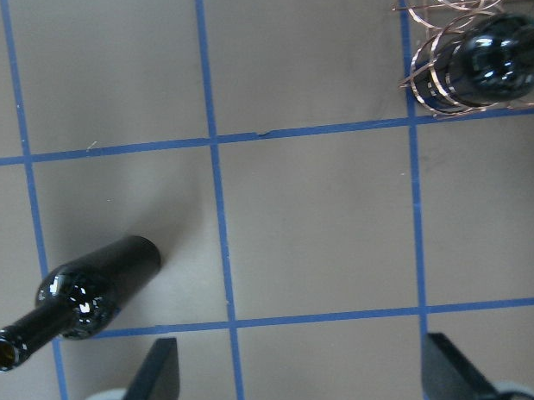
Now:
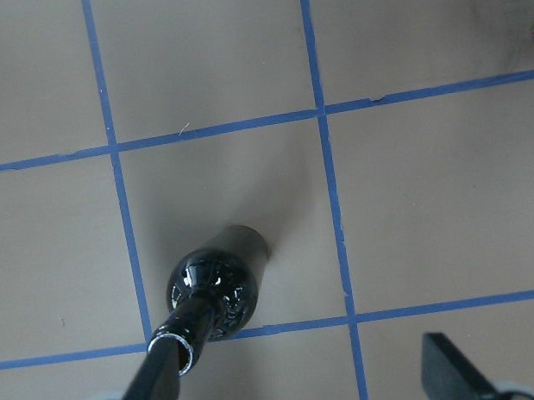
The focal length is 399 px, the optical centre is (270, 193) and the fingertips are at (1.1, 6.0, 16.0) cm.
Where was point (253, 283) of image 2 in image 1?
[113, 293]
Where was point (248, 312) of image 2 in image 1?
[108, 316]
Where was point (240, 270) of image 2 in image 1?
[102, 283]
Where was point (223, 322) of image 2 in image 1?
[78, 325]
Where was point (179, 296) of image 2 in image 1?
[43, 301]
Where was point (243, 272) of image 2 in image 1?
[105, 285]
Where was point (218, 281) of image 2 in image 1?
[81, 291]
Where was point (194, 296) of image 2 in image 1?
[51, 304]
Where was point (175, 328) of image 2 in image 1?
[10, 333]
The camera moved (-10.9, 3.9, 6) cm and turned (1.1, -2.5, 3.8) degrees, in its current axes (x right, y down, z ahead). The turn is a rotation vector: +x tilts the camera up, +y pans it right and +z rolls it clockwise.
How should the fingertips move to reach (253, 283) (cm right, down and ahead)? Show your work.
Same point in image 1: (113, 293)
Lens distortion: small
Without the rotation = (113, 293) rotated by (-1.1, 2.5, -3.8) degrees = (139, 309)
Disparity in x = 139 − 253 = -114 px
Pixels from centre = 139 − 270 = -131 px
Depth = (focal length × move right − pixels from centre × move ahead) ÷ disparity = (399 × (-10.9) − (-131) × 6) ÷ (-114) = (-4349.1 − (-786)) ÷ (-114) = -3563.1 ÷ (-114) = 31.3 cm
Right of the camera = (x − centre x) × depth ÷ focal length = (253 − 270) × 31.3 ÷ 399 = -1.3 cm
Down from the camera = (y − centre y) × depth ÷ focal length = (283 − 193) × 31.3 ÷ 399 = 7.1 cm
Offset = (right, down, depth) − fingertips = (-1.3, 7.1, 31.3) − (1.1, 6.0, 16.0) = (-2.4, 1.1, 15.3) cm
Between the fingers? no
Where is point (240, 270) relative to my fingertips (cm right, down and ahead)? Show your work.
Same point in image 1: (102, 283)
Lens distortion: small
Without the rotation = (102, 283) rotated by (-1.1, 2.5, -3.8) degrees = (128, 300)
Disparity in x = 128 − 240 = -112 px
Pixels from centre = 128 − 270 = -142 px
Depth = (focal length × move right − pixels from centre × move ahead) ÷ disparity = (399 × (-10.9) − (-142) × 6) ÷ (-112) = (-4349.1 − (-852)) ÷ (-112) = -3497.1 ÷ (-112) = 31.2 cm
Right of the camera = (x − centre x) × depth ÷ focal length = (240 − 270) × 31.2 ÷ 399 = -2.3 cm
Down from the camera = (y − centre y) × depth ÷ focal length = (270 − 193) × 31.2 ÷ 399 = 6.0 cm
Offset = (right, down, depth) − fingertips = (-2.3, 6.0, 31.2) − (1.1, 6.0, 16.0) = (-3.4, 0.0, 15.2) cm
Between the fingers? no
